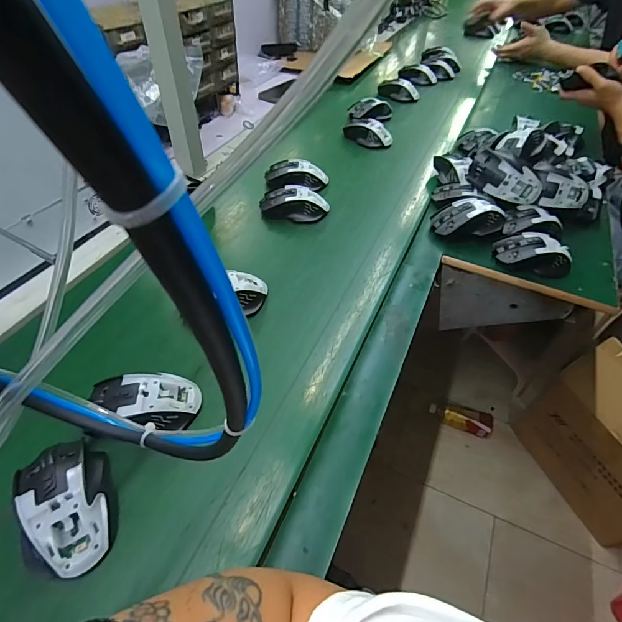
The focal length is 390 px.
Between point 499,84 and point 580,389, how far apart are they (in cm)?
92.0

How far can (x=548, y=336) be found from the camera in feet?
3.818

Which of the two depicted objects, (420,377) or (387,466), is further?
(420,377)

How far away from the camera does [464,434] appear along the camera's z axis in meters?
1.203

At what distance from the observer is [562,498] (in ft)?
3.579

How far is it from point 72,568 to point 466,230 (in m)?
0.628

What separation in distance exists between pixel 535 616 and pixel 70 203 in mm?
1287

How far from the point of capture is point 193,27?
771mm

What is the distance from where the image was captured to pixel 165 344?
0.481m

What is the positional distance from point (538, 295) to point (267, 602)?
21.73 inches

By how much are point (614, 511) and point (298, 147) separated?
115.1 centimetres

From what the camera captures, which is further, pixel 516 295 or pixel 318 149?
pixel 318 149

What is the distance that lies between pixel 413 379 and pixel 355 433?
3.029 feet

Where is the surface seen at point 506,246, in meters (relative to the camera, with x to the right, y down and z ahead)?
(0.294, -0.098, 0.586)

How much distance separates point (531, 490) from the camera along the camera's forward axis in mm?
1107

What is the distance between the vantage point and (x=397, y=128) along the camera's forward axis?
3.099 ft

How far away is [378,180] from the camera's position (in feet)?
2.577

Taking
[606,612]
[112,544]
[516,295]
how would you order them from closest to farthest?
[112,544]
[516,295]
[606,612]

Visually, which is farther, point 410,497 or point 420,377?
point 420,377

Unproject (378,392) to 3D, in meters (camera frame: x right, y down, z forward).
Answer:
(0.076, 0.092, 0.438)

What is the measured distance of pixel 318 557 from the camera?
33.2cm

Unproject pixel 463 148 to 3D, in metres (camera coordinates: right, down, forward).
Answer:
(0.318, -0.337, 0.812)

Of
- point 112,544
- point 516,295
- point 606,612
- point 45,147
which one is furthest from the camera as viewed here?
point 606,612
